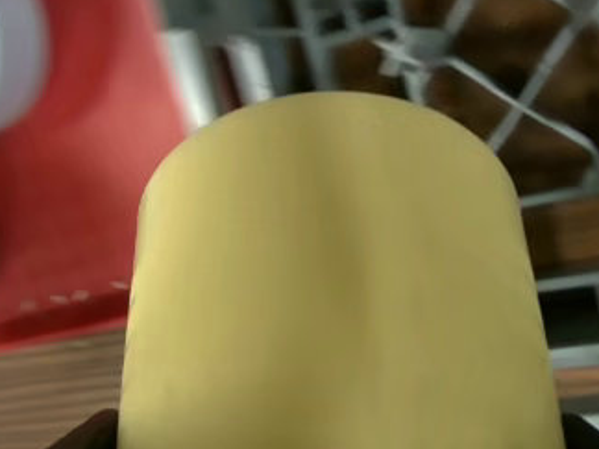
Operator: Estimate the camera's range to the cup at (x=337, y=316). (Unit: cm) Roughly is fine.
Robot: That's 7 centimetres.
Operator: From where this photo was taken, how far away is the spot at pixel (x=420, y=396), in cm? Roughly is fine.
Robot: The camera is 7 centimetres from the spot at pixel (x=420, y=396).
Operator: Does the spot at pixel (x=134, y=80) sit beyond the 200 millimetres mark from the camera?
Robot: Yep
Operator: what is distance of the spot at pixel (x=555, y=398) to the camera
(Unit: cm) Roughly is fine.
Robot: It's 8 centimetres away.
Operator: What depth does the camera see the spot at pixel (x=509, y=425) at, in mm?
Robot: That's 72 millimetres.
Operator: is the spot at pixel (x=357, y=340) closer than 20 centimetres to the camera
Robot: Yep
